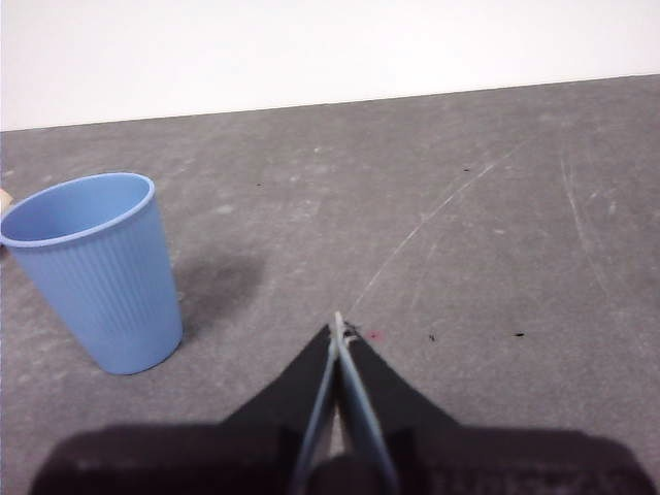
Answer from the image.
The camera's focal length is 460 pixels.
How far left or right of the fingertips is the cup? A rough figure will do. Reply in plain English.
Answer:
For the cup: 12cm left.
The cup: how far in front of the fingers, along the direction the hand points? A rough figure will do. Reply in plain English.
Answer:
About 11cm.
